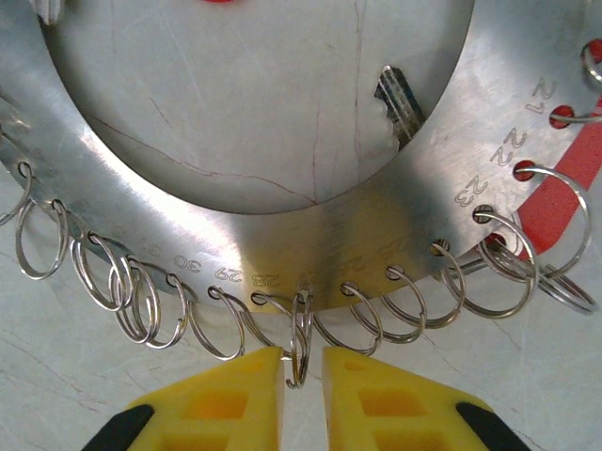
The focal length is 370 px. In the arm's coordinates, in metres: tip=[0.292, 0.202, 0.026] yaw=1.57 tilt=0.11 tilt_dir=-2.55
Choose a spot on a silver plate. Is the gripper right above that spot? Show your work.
Silver plate: pixel (519, 66)
Going straight down, the gripper lands at: (302, 360)
Offset right in the image ~ 0.041 m
Offset up in the image ~ 0.069 m
Image right, in the arm's axes = (cos(yaw), sin(yaw)) = (cos(1.57), sin(1.57)) = (0.001, 1.000)
Image up, in the arm's axes = (-sin(yaw), cos(yaw)) = (-1.000, 0.001)
Move = offset right * image right + offset up * image up = 0.041 * (0.001, 1.000) + 0.069 * (-1.000, 0.001) = (-0.069, 0.041) m
Goal = tip + move = (0.292, 0.202) + (-0.069, 0.041) = (0.223, 0.243) m
Length of the move = sqrt((-0.069)**2 + 0.041**2) = 0.080 m
Lined up (within 0.02 m)? 0.080 >= 0.02, so no
